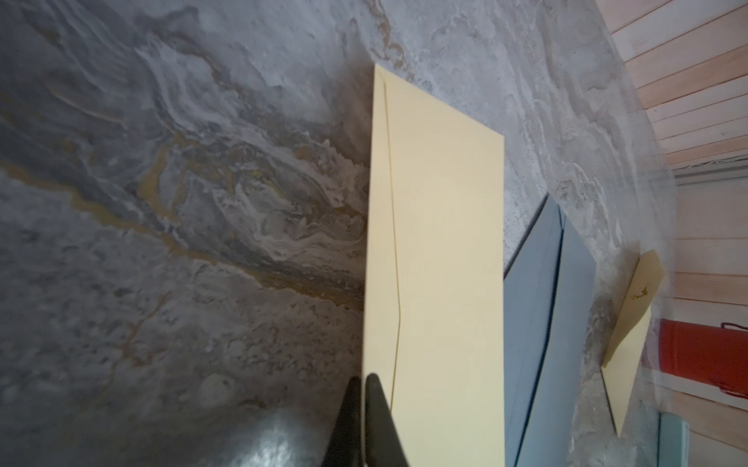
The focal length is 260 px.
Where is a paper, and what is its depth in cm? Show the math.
Pixel: (621, 386)
Edge pixels: (610, 404), (652, 250)
Apparent span = √((652 - 610)² + (404 - 250)²) = 160 px
True span ≈ 21.1 cm
Distance from the camera = focal length × true span / apparent span = 260 × 21.1 / 160 = 34.3 cm
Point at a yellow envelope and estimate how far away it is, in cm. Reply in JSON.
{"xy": [434, 261], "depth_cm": 13.8}
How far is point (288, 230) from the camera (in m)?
0.10
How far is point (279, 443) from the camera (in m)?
0.10
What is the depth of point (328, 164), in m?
0.11
